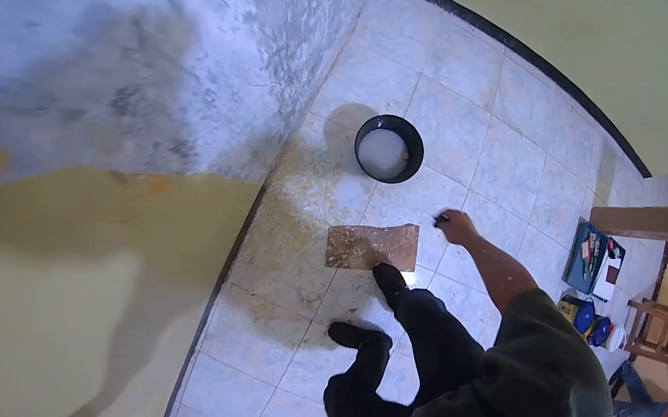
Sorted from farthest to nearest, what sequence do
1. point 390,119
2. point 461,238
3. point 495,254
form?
point 390,119 → point 461,238 → point 495,254

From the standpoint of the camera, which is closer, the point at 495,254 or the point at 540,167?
the point at 495,254

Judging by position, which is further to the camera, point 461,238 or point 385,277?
point 385,277

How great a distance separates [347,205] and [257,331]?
0.645 m

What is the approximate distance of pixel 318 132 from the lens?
3.819 feet

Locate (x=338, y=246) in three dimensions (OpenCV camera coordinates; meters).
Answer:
(0.017, 0.148, 1.170)

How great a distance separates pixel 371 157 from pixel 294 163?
311 millimetres

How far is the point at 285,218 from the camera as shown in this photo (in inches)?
45.88

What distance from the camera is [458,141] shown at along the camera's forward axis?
1197 millimetres

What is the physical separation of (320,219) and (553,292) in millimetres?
1257

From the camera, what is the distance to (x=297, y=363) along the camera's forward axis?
1.167 m

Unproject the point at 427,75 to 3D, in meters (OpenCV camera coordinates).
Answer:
(0.424, -0.584, 1.182)

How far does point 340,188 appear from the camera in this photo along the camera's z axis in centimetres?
117.4

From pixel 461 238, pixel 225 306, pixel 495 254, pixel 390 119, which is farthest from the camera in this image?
pixel 225 306

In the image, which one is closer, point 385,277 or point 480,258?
point 480,258

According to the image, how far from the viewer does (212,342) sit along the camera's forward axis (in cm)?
115.0

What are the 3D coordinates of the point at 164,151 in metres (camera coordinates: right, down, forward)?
(-0.237, -0.080, 0.364)

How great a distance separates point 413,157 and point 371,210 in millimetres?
287

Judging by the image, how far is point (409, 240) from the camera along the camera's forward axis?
118.4cm

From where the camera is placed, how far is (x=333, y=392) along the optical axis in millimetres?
725

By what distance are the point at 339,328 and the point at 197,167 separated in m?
0.898

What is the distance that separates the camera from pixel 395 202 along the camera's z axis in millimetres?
1190

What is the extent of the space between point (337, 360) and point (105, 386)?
3.130 feet
